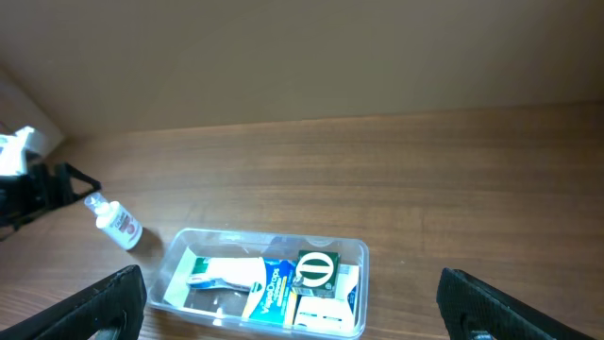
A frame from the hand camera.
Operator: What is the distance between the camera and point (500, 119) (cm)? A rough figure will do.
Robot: 68
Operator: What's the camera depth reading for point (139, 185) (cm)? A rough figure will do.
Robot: 78
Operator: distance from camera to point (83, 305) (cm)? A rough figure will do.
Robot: 7
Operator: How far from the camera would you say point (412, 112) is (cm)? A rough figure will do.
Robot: 76
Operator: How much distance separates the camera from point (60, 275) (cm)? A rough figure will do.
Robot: 62
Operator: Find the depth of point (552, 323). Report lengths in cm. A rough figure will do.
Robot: 6
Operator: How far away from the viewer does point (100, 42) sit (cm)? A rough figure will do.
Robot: 74
